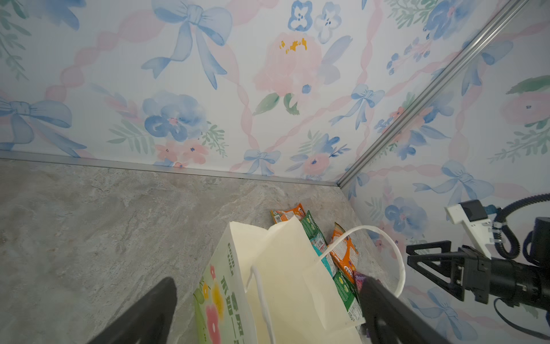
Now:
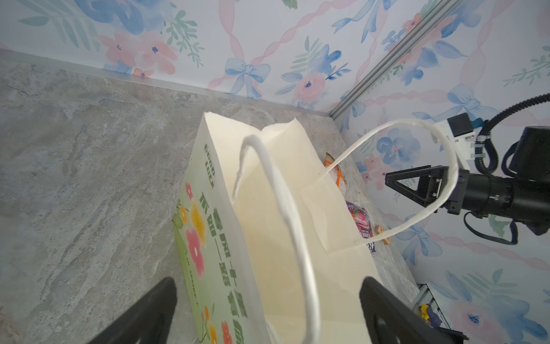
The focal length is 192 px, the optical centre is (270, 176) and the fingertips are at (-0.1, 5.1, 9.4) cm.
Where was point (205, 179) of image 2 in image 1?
[227, 267]
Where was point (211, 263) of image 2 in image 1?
[226, 340]
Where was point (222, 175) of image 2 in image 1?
[239, 269]
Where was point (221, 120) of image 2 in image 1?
[241, 226]
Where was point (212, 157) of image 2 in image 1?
[233, 253]
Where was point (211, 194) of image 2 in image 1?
[231, 280]
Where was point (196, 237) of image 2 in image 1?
[215, 314]
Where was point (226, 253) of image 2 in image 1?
[240, 331]
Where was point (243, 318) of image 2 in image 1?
out of view
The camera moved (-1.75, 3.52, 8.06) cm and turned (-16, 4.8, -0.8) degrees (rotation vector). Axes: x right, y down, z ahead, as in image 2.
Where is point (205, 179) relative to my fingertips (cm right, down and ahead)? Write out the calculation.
Match in image 1: (227, 267)
Lens distortion: small, but non-square pixels can throw off triangulation
Depth ~ 17.9 cm
Right of the camera = (x - centre x) * depth / focal length = (205 - 270) * 17.9 / 192 = -6.1 cm
Down from the camera = (y - centre y) * depth / focal length = (179 - 176) * 17.9 / 192 = 0.3 cm
Offset = (right, down, depth) - fingertips = (-6.1, 0.3, 17.9) - (-0.1, 5.1, 9.4) = (-6.0, -4.8, 8.5) cm
Between the fingers? no
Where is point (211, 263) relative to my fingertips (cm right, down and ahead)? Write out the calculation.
Match in image 1: (226, 340)
Lens distortion: small
Without the rotation = (226, 340) rotated by (16, -4.8, 0.8) degrees = (216, 265)
Disparity in x = 216 - 211 = 5 px, too small to triangulate
Depth ~ 19.4 cm
Right of the camera ~ -5.9 cm
Down from the camera ~ 8.2 cm
Offset = (right, down, depth) - fingertips = (-5.9, 8.2, 19.4) - (-0.1, 5.1, 9.4) = (-5.8, 3.1, 10.0) cm
Between the fingers? no
